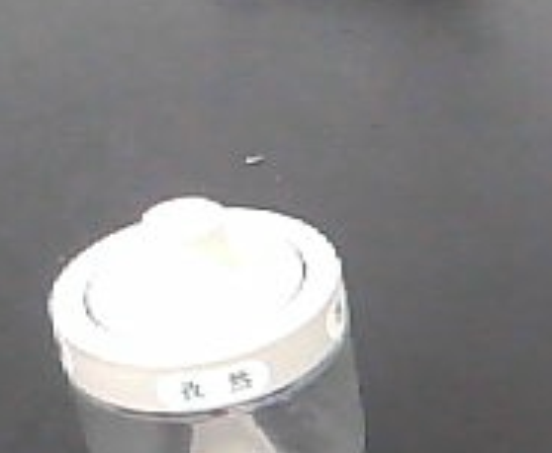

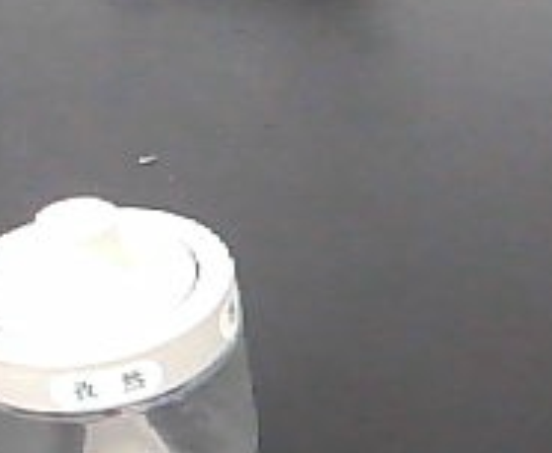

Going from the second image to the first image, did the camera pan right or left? left
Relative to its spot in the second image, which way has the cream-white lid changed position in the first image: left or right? right
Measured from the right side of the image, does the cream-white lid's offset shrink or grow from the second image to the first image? shrink
